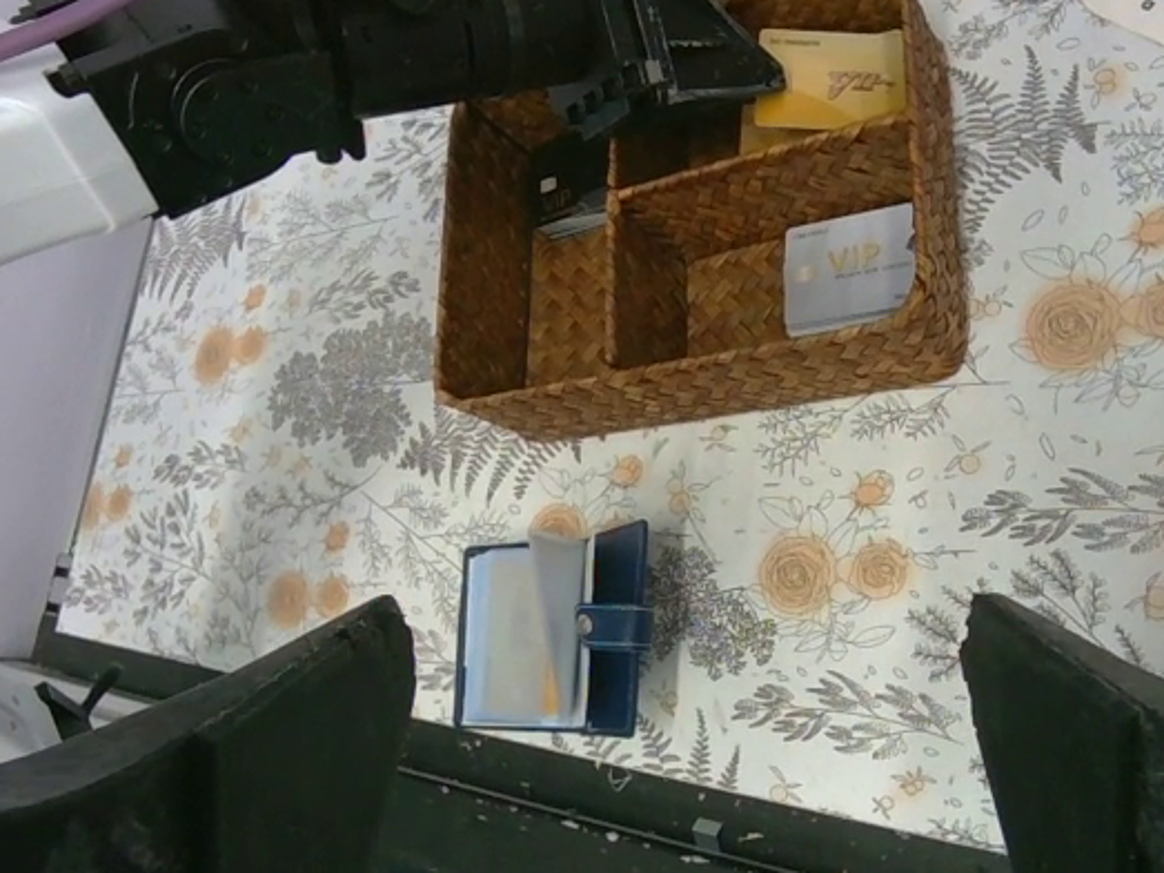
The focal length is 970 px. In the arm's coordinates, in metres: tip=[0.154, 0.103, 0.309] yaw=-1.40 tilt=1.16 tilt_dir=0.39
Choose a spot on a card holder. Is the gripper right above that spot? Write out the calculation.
Card holder: pixel (504, 664)
Where the gripper would land: (1024, 687)
Offset right in the picture ≈ -0.271 m
Offset up in the picture ≈ 0.018 m
Picture right, in the arm's axes = (cos(yaw), sin(yaw)) = (cos(-1.40), sin(-1.40)) = (0.170, -0.985)
Picture up, in the arm's axes = (-sin(yaw), cos(yaw)) = (0.985, 0.170)
Move = offset right × picture right + offset up × picture up = -0.271 × (0.170, -0.985) + 0.018 × (0.985, 0.170) = (-0.028, 0.270) m
Target = tip + move = (0.154, 0.103) + (-0.028, 0.270) = (0.126, 0.373) m
Length of the move = √((-0.028)² + 0.270²) = 0.271 m
Lined up (within 0.02 m)? 0.271 ≥ 0.02, so no
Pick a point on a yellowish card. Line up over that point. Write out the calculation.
Yellowish card: pixel (844, 65)
Where the gripper would land: (1024, 687)
Offset right in the picture ≈ -0.053 m
Offset up in the picture ≈ 0.299 m
Picture right, in the arm's axes = (cos(yaw), sin(yaw)) = (cos(-1.40), sin(-1.40)) = (0.170, -0.985)
Picture up, in the arm's axes = (-sin(yaw), cos(yaw)) = (0.985, 0.170)
Move = offset right × picture right + offset up × picture up = -0.053 × (0.170, -0.985) + 0.299 × (0.985, 0.170) = (0.286, 0.103) m
Target = tip + move = (0.154, 0.103) + (0.286, 0.103) = (0.440, 0.206) m
Length of the move = √(0.286² + 0.103²) = 0.304 m
Already lined up (within 0.02 m)? 0.304 ≥ 0.02, so no
